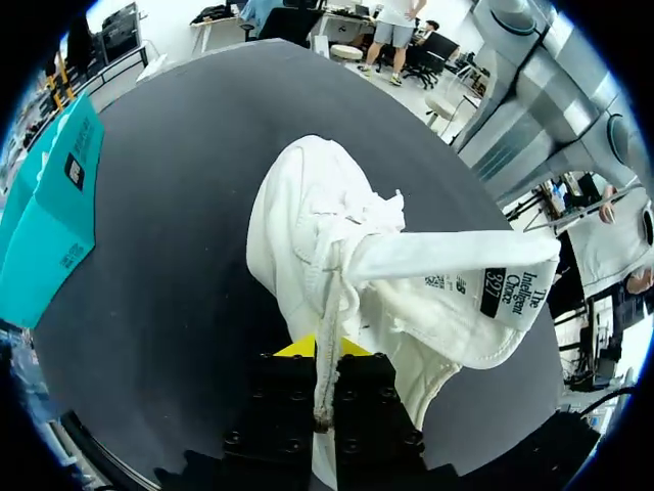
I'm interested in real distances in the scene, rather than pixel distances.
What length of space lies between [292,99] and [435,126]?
2124mm

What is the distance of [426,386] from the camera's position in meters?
0.138

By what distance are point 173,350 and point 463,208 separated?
45.4 centimetres

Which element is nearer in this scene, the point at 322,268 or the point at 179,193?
the point at 322,268

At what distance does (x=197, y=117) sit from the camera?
0.915 ft

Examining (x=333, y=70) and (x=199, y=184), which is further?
(x=333, y=70)

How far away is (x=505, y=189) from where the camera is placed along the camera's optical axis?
54.0 centimetres

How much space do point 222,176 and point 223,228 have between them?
77mm

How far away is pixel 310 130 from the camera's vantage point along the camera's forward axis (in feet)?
0.988

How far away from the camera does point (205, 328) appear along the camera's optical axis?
17.9 cm

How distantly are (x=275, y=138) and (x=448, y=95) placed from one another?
4078mm

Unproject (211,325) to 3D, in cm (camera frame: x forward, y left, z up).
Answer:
(18.1, 11.1, -7.3)

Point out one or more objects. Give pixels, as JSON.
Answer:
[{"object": "labelled tongue", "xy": [480, 281]}, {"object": "shoe", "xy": [317, 235]}]

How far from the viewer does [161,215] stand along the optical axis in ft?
0.686

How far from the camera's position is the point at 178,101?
0.292m

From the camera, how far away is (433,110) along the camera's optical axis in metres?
1.340

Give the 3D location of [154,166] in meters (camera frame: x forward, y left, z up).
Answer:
(0.230, 0.255, 0.127)

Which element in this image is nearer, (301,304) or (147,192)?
(301,304)
